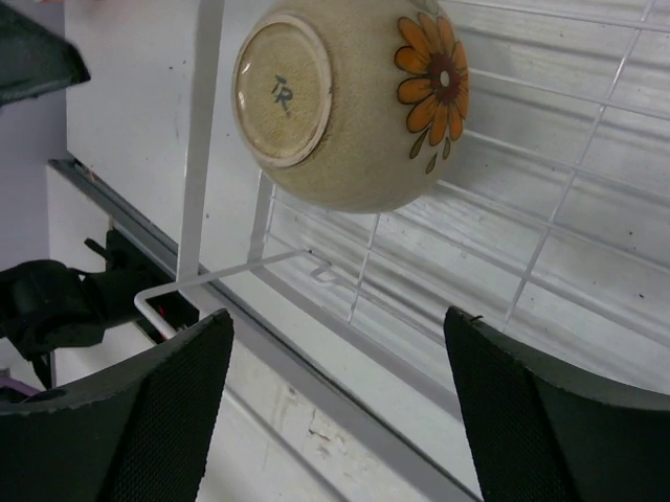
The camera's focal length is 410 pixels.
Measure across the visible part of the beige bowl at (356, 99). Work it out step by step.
Physical size ≈ 10.5 cm
Opposite edges: (233, 106), (468, 106)
Size in pixels = 468 - 233 = 235 px
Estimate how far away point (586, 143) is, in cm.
19.4
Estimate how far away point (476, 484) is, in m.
0.276
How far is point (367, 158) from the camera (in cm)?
16.7
